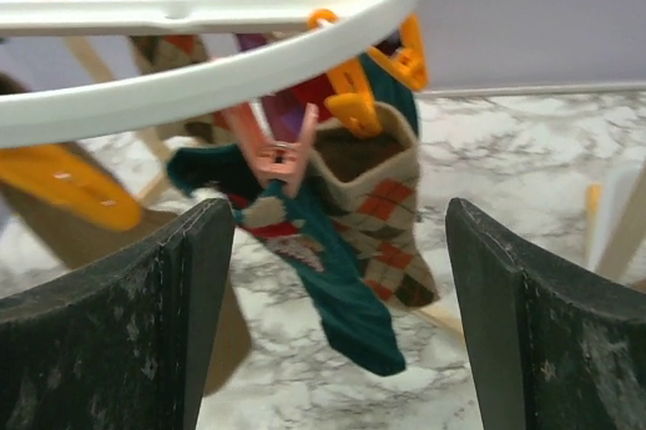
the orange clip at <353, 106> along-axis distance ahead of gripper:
68 mm
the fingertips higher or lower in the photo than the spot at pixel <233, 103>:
lower
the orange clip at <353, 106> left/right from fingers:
5 mm to the right
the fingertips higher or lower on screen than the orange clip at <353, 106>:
lower
